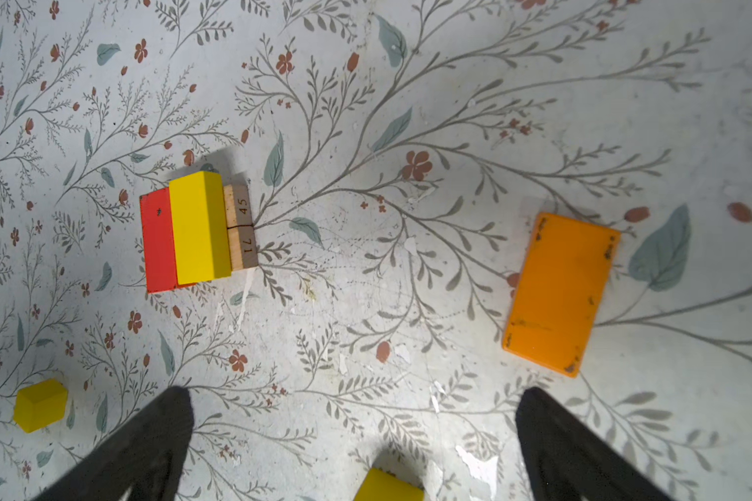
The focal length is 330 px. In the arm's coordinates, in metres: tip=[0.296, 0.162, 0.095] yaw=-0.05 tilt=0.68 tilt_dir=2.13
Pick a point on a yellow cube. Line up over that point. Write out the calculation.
Yellow cube: at (387, 498)
Spot straight below the gripper: (421, 332)
Gap right in the picture ≈ -0.014 m
Gap up in the picture ≈ -0.073 m
Picture right, in the arm's axes = (cos(yaw), sin(yaw)) = (cos(-0.05), sin(-0.05)) = (0.999, -0.050)
Picture up, in the arm's axes = (-sin(yaw), cos(yaw)) = (0.050, 0.999)
Move = gap right × picture right + gap up × picture up = -0.014 × (0.999, -0.050) + (-0.073) × (0.050, 0.999) = (-0.018, -0.072) m
Goal = tip + move = (0.296, 0.162) + (-0.018, -0.072) = (0.278, 0.090) m
Length of the move = √((-0.018)² + (-0.072)²) = 0.074 m
Lined up already (within 0.02 m)? 0.074 ≥ 0.02, so no
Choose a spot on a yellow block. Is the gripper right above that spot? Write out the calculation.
Yellow block: at (198, 212)
Spot straight below the gripper: (421, 332)
Gap right in the picture ≈ -0.122 m
Gap up in the picture ≈ 0.060 m
Picture right, in the arm's axes = (cos(yaw), sin(yaw)) = (cos(-0.05), sin(-0.05)) = (0.999, -0.050)
Picture up, in the arm's axes = (-sin(yaw), cos(yaw)) = (0.050, 0.999)
Move = gap right × picture right + gap up × picture up = -0.122 × (0.999, -0.050) + 0.060 × (0.050, 0.999) = (-0.119, 0.066) m
Goal = tip + move = (0.296, 0.162) + (-0.119, 0.066) = (0.177, 0.228) m
Length of the move = √((-0.119)² + 0.066²) = 0.136 m
Lined up (within 0.02 m)? 0.136 ≥ 0.02, so no
